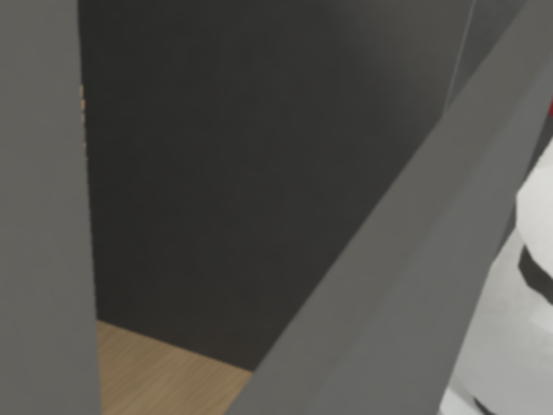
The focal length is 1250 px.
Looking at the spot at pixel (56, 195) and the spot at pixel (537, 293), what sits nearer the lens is the spot at pixel (56, 195).
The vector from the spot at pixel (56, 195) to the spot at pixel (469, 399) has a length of 542 mm.
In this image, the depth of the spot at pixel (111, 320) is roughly 815 mm.
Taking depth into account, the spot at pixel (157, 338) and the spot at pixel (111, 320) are 32 mm apart.
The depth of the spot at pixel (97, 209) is 729 mm.
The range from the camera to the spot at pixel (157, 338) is 812 mm.
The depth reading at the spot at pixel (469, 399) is 767 mm.
